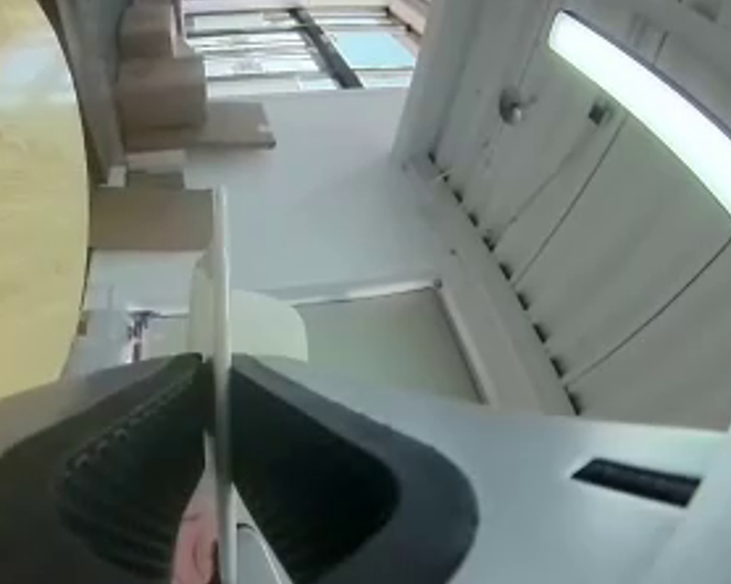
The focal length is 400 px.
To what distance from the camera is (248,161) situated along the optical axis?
114.22 inches

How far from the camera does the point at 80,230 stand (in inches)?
23.17

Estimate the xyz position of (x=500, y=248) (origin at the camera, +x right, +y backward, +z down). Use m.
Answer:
(0.885, -2.721, -0.251)

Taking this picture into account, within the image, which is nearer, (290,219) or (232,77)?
(290,219)

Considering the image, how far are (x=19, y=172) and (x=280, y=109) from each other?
334.0 cm

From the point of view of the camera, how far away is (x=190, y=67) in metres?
2.334

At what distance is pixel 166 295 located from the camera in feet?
7.340

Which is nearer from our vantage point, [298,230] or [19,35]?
[19,35]

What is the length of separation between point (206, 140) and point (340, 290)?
4.812 feet

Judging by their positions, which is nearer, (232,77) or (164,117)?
(164,117)

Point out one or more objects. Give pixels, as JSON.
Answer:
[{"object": "plate", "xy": [216, 282]}]

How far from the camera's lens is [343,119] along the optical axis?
11.252ft

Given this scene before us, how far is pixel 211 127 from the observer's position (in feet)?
8.838

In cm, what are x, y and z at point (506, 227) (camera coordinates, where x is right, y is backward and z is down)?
(90.0, -262.4, -37.1)

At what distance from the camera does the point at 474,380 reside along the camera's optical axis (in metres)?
2.668

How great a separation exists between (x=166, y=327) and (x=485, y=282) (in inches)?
78.15

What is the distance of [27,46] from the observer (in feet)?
1.043

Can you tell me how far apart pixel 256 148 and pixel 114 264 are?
1483mm
